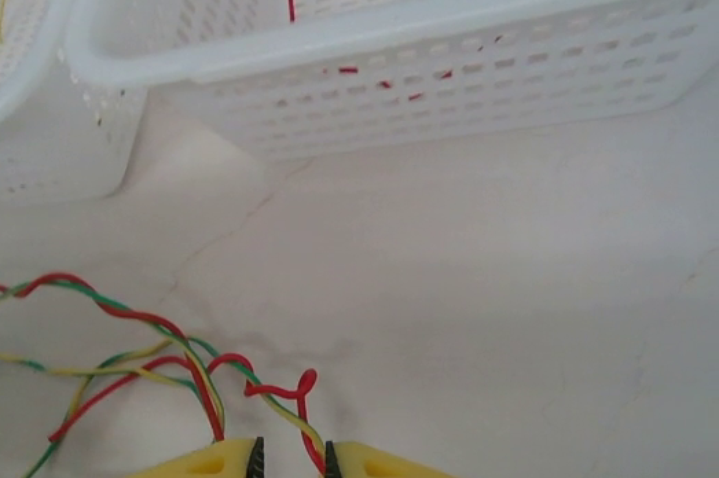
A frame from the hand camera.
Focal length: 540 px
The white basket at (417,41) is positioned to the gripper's right.
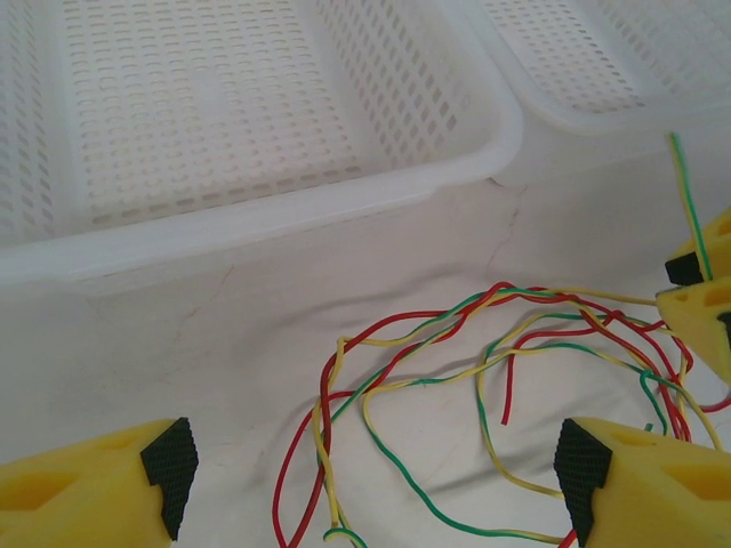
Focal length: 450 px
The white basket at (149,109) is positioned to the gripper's left.
